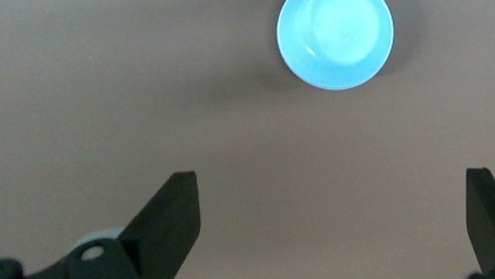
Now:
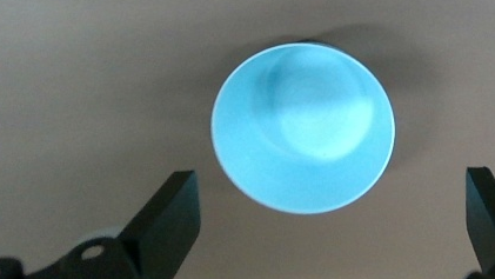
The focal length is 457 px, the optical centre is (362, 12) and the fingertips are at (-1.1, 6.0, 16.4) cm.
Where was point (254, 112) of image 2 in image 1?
[300, 23]
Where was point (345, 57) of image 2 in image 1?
out of view
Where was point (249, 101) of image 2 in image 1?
[299, 13]
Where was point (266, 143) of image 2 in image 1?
[306, 46]
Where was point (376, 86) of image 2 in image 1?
[386, 13]
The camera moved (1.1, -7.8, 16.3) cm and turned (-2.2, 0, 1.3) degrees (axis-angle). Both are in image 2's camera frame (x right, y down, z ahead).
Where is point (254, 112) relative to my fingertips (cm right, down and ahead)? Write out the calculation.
In image 1: (300, 23)
Lens distortion: small
With the camera's turn undone = (300, 23) rotated by (2.2, 0, -1.3) degrees = (300, 7)
Parallax in y = 7 - 112 = -105 px
Pixels from centre = 7 - 12 = -5 px
Depth = (focal length × move down - pixels from centre × move ahead) / parallax = (457 × (-7.8) - (-5) × 16.3) / (-105) = (-3564.6 - (-81.5)) / (-105) = -3483.1 / (-105) = 33.2 cm
Right of the camera = (x - centre x) × depth / focal length = (254 - 362) × 33.2 / 457 = -7.8 cm
Down from the camera = (y - centre y) × depth / focal length = (112 - 12) × 33.2 / 457 = 7.3 cm
Offset = (right, down, depth) - fingertips = (-7.8, 7.3, 33.2) - (-1.1, 6.0, 16.4) = (-6.7, 1.3, 16.8) cm
Is that point where the fingertips would close? no
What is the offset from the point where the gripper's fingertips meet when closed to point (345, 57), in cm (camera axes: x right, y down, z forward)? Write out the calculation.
In image 1: out of view, so can't triangulate
Depth by eye ≈ 31.2 cm
Right of the camera = (x - centre x) × depth / focal length = (345 - 362) × 31.2 / 457 = -1.2 cm
Down from the camera = (y - centre y) × depth / focal length = (57 - 12) × 31.2 / 457 = 3.1 cm
Offset = (right, down, depth) - fingertips = (-1.2, 3.1, 31.2) - (-1.1, 6.0, 16.4) = (-0.1, -2.9, 14.8) cm
Is that point where the fingertips would close? no
